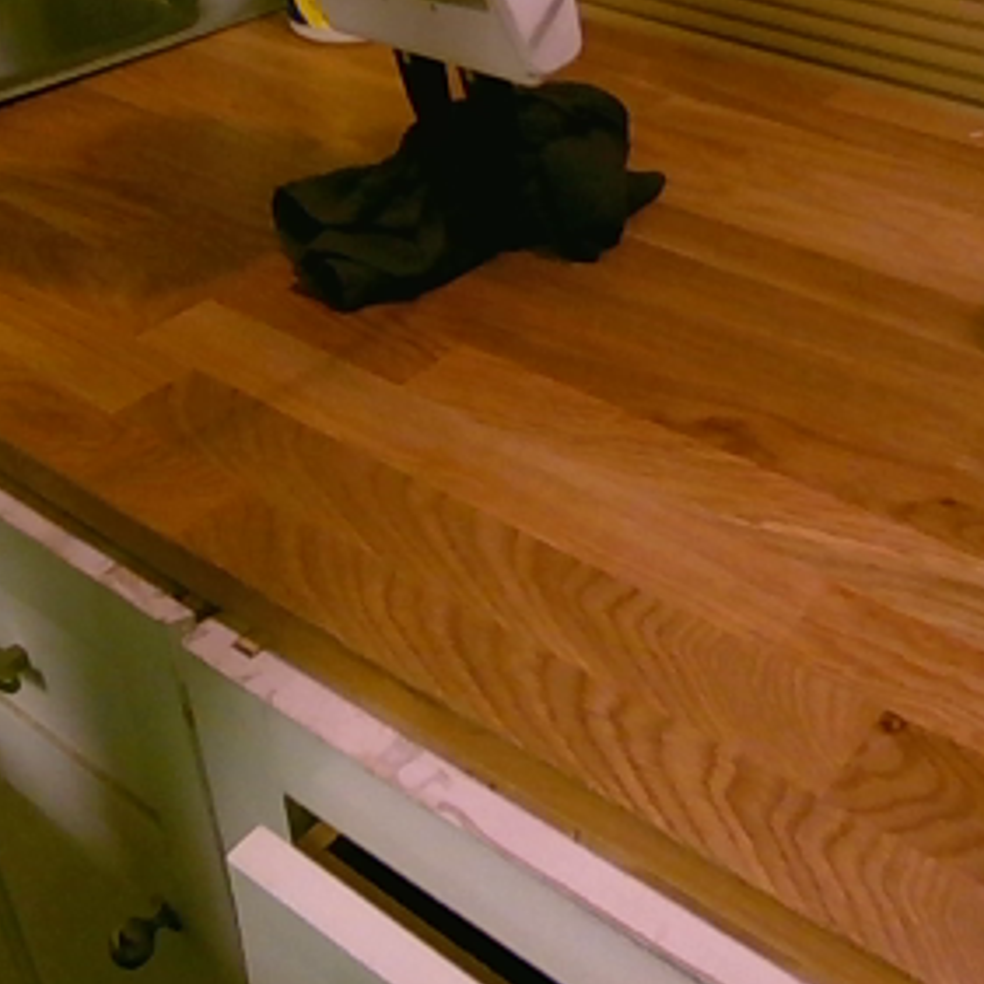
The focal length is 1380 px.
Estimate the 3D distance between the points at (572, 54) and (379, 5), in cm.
13.7
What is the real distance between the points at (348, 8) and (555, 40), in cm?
17.0
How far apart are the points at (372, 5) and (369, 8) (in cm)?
0.6
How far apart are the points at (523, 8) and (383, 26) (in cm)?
13.6
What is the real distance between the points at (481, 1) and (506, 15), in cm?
2.9
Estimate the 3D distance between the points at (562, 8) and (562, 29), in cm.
1.1
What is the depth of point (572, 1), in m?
0.714
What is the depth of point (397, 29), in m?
0.789
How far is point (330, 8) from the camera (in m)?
0.831
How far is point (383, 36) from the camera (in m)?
0.804
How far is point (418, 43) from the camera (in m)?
0.780
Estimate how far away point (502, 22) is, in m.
0.711
